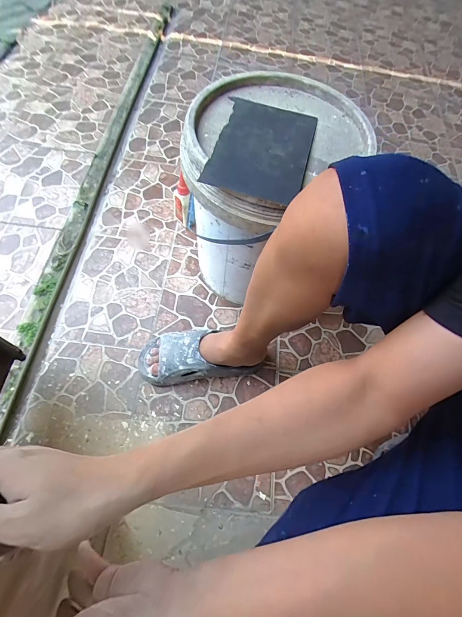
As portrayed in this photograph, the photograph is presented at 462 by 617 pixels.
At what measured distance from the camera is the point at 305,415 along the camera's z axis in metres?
0.29

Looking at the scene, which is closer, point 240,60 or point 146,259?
point 146,259

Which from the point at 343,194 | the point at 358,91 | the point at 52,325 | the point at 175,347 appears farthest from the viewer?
the point at 358,91

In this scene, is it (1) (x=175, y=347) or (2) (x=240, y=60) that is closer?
(1) (x=175, y=347)

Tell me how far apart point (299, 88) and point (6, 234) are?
792 millimetres

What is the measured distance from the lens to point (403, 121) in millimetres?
1185

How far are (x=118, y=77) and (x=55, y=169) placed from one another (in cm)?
48.7

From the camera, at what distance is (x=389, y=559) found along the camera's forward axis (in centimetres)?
25.7

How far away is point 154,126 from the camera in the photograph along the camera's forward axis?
1034mm

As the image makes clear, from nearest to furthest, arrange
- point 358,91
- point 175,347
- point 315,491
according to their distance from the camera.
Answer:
point 315,491 < point 175,347 < point 358,91

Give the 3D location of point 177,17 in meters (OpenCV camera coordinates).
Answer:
(-0.234, -1.260, 1.359)

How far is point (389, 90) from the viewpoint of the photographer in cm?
124.0

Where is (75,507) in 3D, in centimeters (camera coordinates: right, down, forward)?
(-10.8, 13.8, 21.6)

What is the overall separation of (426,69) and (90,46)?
143.0 cm

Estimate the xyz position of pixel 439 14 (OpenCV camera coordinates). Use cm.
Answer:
(109.0, -153.4, 163.3)

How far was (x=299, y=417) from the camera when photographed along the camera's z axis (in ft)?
0.95

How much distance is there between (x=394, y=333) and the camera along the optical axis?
30.8cm

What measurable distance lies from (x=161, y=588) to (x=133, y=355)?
493 millimetres

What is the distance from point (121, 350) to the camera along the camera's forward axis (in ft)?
2.31

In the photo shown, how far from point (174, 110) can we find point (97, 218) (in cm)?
51.5

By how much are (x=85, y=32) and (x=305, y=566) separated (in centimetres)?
178.7

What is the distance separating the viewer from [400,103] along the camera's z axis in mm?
1209

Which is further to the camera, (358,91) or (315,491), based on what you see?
(358,91)
